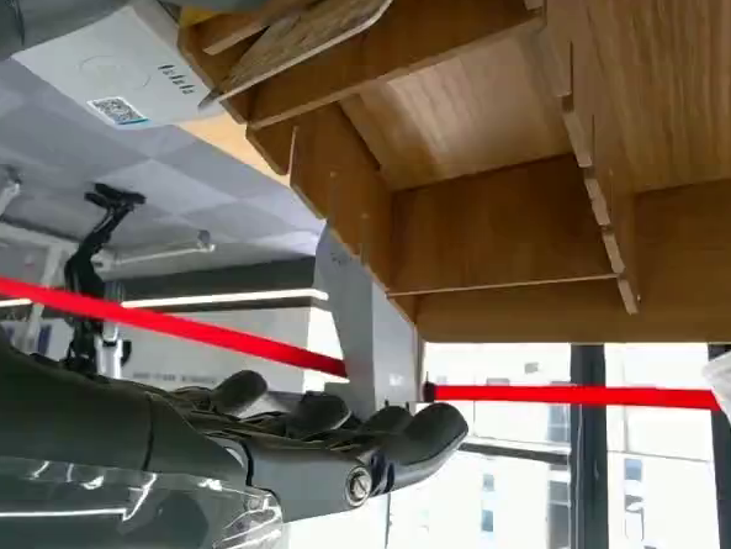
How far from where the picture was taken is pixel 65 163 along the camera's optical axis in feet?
7.633

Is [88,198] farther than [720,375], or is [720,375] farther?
[88,198]

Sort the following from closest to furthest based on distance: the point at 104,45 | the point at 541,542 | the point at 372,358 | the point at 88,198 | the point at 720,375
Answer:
the point at 104,45, the point at 720,375, the point at 372,358, the point at 88,198, the point at 541,542

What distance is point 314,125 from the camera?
0.706 ft

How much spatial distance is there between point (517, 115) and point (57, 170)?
8.897ft

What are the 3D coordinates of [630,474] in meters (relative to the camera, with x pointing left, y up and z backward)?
(-1.630, -1.238, -3.389)

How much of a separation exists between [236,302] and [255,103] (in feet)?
13.100

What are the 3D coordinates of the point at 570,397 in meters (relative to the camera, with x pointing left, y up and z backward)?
(-0.535, -0.326, -1.440)

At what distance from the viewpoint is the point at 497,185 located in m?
0.232

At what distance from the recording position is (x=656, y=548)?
3201mm

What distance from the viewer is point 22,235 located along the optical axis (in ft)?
10.500

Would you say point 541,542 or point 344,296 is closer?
point 344,296

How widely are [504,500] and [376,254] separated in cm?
398.4

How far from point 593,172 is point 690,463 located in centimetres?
377.4

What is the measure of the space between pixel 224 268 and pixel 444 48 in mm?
4107

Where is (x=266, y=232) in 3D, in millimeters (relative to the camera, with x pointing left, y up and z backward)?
(612, 258, -3255)

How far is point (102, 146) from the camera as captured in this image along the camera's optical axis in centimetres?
214.4

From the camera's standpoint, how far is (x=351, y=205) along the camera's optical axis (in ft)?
0.762

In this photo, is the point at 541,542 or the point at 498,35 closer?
the point at 498,35

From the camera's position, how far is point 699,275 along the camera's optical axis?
8.08 inches

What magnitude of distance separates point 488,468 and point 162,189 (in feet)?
9.593

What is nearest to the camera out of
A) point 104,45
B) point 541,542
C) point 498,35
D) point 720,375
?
point 498,35

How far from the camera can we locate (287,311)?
382.8cm
